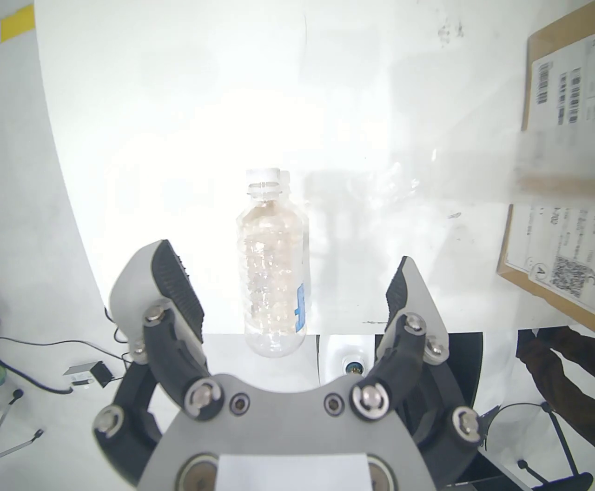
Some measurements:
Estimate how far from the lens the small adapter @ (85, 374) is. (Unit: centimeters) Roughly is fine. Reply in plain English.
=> About 109 centimeters from the camera.
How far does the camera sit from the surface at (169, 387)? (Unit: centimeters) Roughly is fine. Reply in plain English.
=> Its depth is about 6 centimeters.
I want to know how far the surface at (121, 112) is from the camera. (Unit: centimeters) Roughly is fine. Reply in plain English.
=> It's 22 centimeters away.
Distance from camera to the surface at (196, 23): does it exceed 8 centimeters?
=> yes
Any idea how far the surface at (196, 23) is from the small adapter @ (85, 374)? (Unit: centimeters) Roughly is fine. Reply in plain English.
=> Best guess: 160 centimeters.
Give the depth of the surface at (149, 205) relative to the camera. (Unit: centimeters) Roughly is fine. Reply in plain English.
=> The camera is 24 centimeters from the surface at (149, 205).
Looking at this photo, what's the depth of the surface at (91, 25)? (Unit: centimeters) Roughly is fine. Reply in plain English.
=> Around 19 centimeters.
